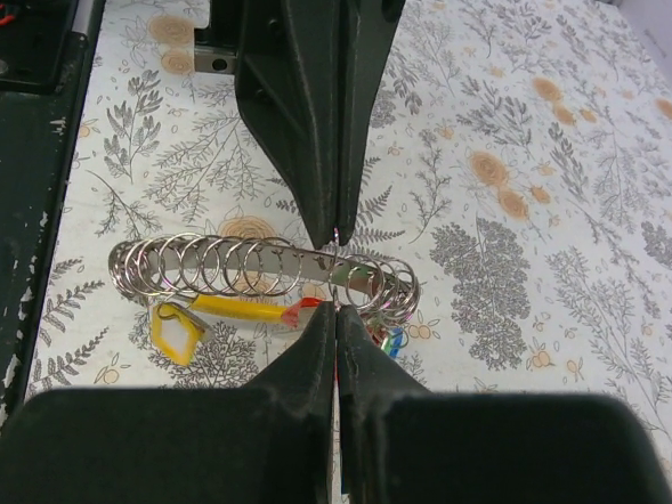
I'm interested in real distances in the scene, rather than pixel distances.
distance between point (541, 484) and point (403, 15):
551 millimetres.
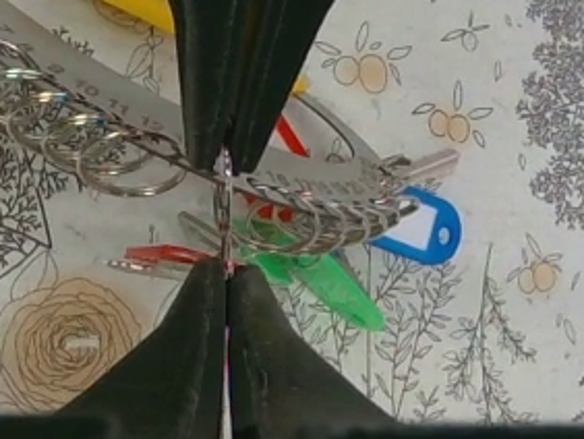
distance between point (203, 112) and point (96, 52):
103 millimetres.
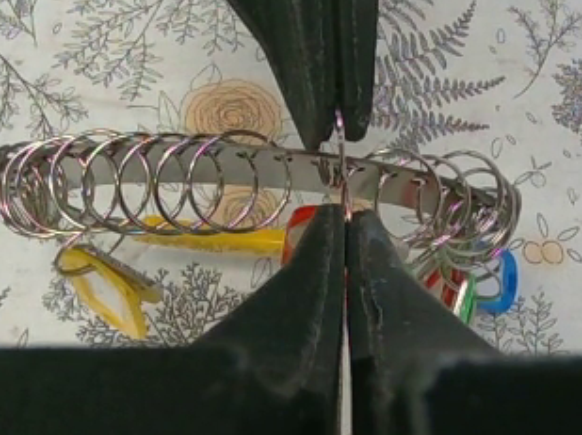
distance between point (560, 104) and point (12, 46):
228 millimetres.
